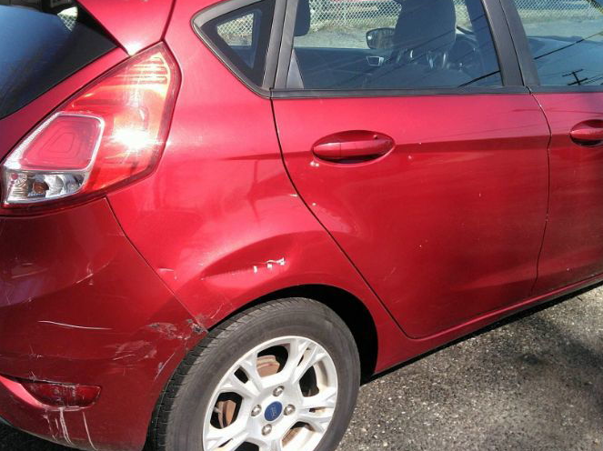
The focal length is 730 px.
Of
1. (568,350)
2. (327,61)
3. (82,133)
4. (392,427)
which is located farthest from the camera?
(568,350)

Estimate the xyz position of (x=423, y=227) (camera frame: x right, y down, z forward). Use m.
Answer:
(0.40, 0.01, 2.41)

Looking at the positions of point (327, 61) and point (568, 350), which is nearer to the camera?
point (327, 61)

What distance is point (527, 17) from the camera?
2767 mm

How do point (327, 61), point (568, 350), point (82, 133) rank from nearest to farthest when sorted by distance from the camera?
1. point (82, 133)
2. point (327, 61)
3. point (568, 350)

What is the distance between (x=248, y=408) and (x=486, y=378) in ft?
4.04

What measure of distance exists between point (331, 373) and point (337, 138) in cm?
76

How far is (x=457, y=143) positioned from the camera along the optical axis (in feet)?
7.95

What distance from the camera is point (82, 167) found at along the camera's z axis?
185 centimetres

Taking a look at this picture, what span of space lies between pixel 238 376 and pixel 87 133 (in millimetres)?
841

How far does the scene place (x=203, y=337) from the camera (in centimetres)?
201

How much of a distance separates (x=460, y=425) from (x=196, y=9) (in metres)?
1.76

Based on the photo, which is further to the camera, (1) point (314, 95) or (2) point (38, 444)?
(2) point (38, 444)

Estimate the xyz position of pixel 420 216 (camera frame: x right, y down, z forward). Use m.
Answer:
(0.39, -0.03, 2.39)

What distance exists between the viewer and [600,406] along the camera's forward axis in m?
2.85

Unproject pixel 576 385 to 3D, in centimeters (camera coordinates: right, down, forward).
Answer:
(111, 65, 299)

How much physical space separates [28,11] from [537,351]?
2457mm

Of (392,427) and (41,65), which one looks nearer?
(41,65)

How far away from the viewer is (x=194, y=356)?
6.62 ft

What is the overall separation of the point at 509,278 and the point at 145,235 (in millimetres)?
1507

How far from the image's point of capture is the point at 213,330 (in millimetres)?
2031

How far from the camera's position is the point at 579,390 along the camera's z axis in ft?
9.71

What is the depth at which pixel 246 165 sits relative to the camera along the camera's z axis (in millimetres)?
2004
